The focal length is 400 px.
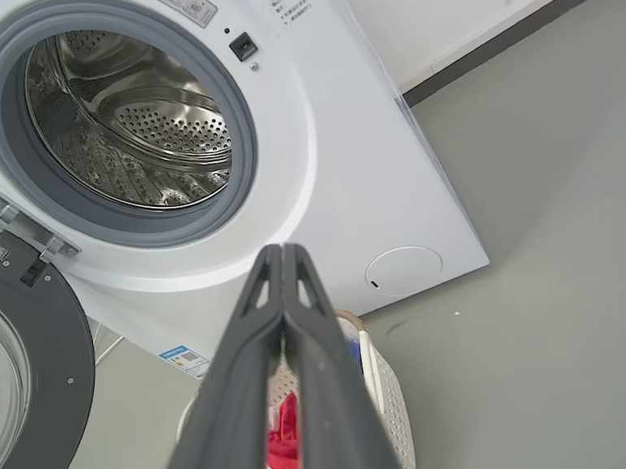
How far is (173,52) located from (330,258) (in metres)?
0.343

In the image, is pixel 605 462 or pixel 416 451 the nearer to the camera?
pixel 605 462

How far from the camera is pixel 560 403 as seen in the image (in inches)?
19.54

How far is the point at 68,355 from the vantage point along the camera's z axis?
1.827 feet

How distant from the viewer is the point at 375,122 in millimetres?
459

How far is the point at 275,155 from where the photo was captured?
501 mm

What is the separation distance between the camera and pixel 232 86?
44.3 cm

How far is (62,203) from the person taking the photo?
1.802 ft

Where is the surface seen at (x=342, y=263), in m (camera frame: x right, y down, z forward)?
(0.042, 0.043, 0.610)

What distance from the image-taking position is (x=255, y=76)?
1.428 ft

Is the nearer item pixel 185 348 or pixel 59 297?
pixel 59 297

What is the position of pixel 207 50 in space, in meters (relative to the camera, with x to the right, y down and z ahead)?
(-0.113, -0.195, 0.418)

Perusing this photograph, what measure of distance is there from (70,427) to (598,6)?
1292mm

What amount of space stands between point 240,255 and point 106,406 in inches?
30.57

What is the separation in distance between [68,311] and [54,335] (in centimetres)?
4.0

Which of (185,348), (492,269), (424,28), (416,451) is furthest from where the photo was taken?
(424,28)

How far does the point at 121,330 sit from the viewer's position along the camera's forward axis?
2.338 ft

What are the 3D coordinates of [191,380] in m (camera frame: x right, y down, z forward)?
(-0.284, 0.339, 0.907)

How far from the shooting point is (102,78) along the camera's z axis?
2.575 feet

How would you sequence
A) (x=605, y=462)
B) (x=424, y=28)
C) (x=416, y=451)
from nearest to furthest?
(x=605, y=462) < (x=416, y=451) < (x=424, y=28)

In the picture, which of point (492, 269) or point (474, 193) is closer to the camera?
point (492, 269)

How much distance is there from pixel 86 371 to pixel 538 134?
2.880 feet

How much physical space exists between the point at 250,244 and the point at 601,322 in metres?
0.468
